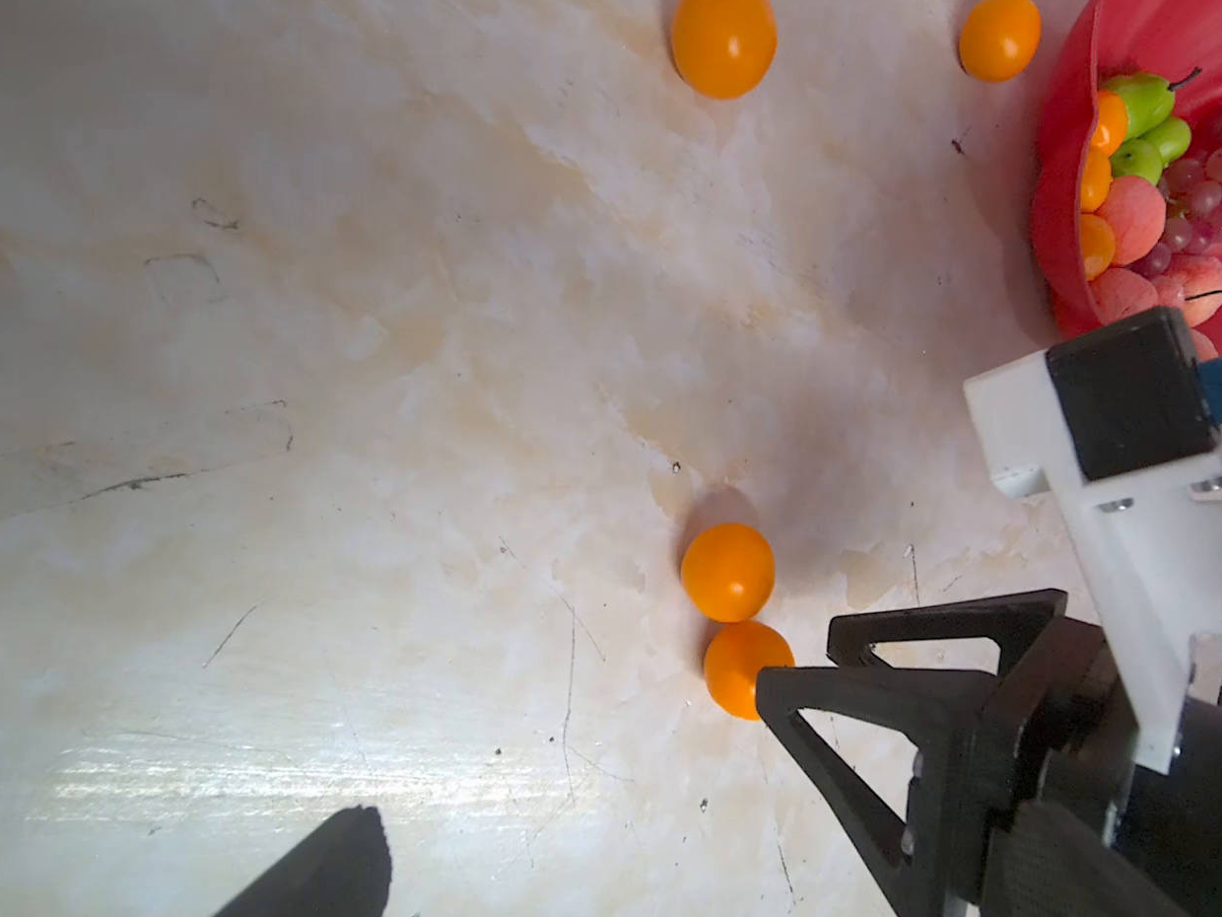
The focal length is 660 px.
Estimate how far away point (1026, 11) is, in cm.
28.4
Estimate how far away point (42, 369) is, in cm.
13.7
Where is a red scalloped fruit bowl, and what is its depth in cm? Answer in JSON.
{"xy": [1171, 17], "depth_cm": 37.0}
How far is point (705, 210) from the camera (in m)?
0.230
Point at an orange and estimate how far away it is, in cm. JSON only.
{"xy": [744, 650], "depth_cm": 23.3}
